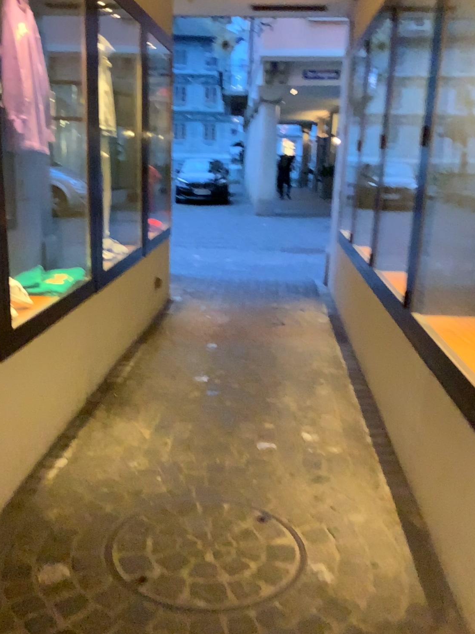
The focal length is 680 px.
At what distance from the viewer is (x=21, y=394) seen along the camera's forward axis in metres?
2.60

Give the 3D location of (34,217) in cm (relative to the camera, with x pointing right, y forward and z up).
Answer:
(-103, 342, 50)

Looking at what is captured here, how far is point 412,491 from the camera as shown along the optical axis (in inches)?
99.1

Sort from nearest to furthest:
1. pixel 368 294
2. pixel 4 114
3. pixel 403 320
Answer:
pixel 403 320 → pixel 4 114 → pixel 368 294

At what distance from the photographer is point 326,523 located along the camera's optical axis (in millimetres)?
2407

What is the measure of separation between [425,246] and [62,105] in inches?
74.3

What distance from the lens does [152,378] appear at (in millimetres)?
3918

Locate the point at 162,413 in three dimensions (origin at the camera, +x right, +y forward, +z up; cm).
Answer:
(-38, 338, -49)

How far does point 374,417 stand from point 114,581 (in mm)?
1698

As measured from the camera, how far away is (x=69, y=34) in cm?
332

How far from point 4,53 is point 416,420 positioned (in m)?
2.26

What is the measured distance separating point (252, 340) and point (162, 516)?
2359mm

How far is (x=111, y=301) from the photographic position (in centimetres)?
396

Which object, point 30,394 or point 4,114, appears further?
point 4,114

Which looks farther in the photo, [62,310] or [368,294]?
[368,294]

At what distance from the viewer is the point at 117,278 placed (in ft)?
13.4

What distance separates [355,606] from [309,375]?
6.87 ft

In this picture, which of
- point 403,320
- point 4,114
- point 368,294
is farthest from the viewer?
point 368,294

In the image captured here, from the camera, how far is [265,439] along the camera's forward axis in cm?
311

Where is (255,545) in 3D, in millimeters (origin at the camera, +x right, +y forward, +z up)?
(60, 2247, -762)

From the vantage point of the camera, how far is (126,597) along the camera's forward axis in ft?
6.38

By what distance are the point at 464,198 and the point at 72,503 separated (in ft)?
6.46

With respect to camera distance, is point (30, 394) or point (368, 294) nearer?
point (30, 394)
